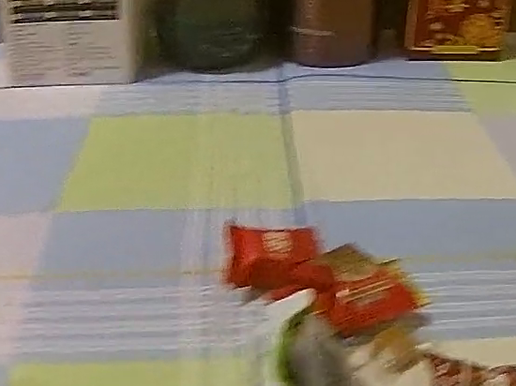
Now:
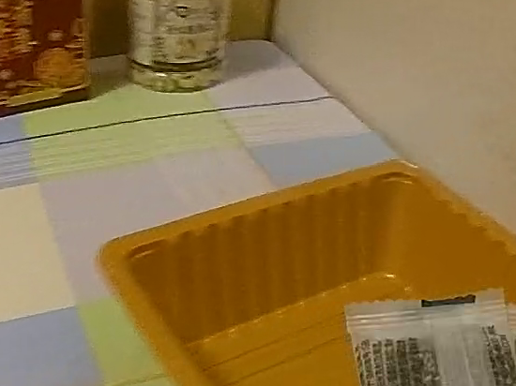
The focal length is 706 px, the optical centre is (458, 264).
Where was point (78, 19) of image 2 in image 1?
out of view
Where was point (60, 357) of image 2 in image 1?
out of view
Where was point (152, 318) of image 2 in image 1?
out of view
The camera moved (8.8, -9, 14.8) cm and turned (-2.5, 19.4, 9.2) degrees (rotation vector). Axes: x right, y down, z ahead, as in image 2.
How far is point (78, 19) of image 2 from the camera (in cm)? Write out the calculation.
Same point in image 1: out of view, so can't triangulate
Depth ≈ 50.6 cm
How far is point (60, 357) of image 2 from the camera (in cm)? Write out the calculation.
Same point in image 1: out of view, so can't triangulate
Depth ≈ 33.7 cm
